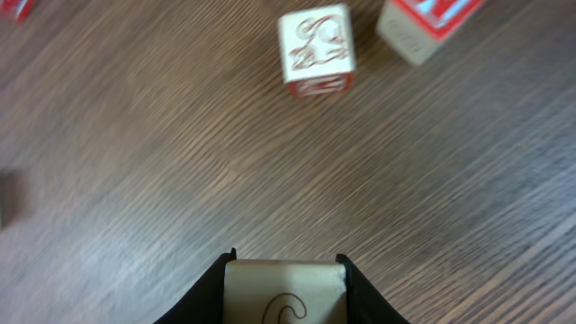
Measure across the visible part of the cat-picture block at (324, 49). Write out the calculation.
Actual span ≈ 3.1 cm
Edges: (281, 55), (352, 46)
Span in the image = √((352 - 281)² + (55 - 46)²) = 72 px
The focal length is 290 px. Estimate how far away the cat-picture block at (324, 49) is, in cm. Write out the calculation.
Distance = focal length · actual span / span in the image = 290 · 3.1 / 72 = 12.5 cm
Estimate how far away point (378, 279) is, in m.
0.151
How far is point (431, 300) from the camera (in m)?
0.147
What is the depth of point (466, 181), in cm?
14.6
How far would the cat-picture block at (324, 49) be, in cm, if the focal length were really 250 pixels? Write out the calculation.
Distance = focal length · actual span / span in the image = 250 · 3.1 / 72 = 10.8 cm
